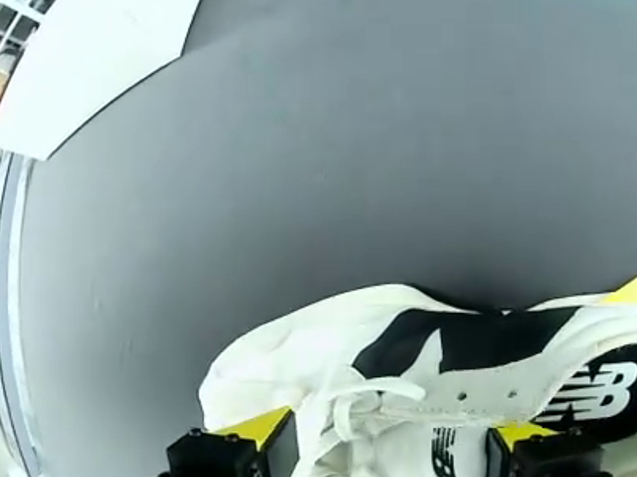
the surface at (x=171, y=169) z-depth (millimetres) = 283
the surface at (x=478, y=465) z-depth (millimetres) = 77
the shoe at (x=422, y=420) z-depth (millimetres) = 96
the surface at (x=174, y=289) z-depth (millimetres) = 260
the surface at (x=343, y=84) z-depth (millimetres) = 230
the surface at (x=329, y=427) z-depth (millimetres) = 111
